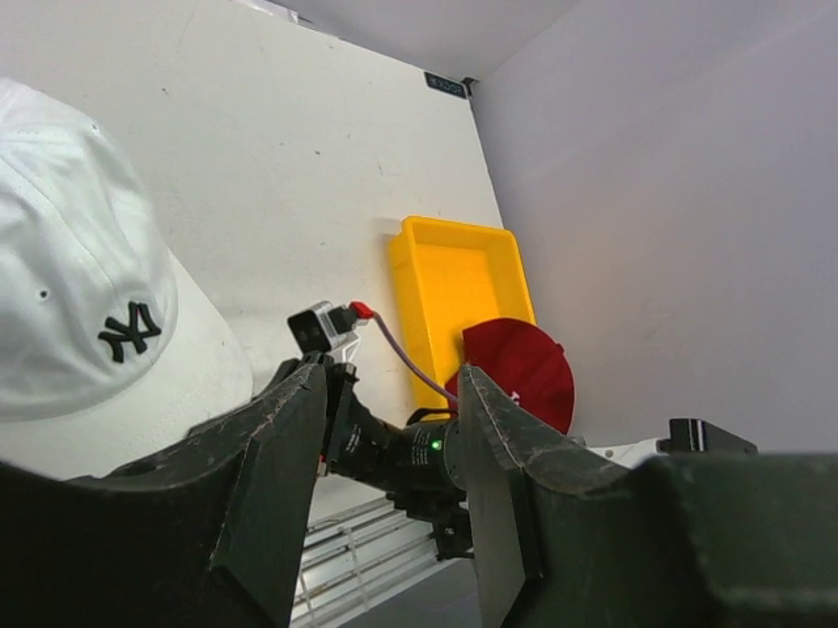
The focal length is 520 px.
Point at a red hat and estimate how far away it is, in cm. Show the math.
Location: (516, 353)
Edges: (478, 324), (573, 403)
Size in the image = √((573 - 478)² + (403 - 324)²) = 124 px
True size ≈ 17.9 cm
Depth = focal length × true size / size in the image = 520 × 17.9 / 124 = 75.1 cm
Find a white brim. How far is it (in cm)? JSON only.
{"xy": [199, 378], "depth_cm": 36.5}
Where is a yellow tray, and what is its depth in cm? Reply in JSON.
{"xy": [458, 274], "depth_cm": 85.1}
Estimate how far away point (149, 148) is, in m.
0.58
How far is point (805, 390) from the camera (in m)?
0.68
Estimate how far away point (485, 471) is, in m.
0.10
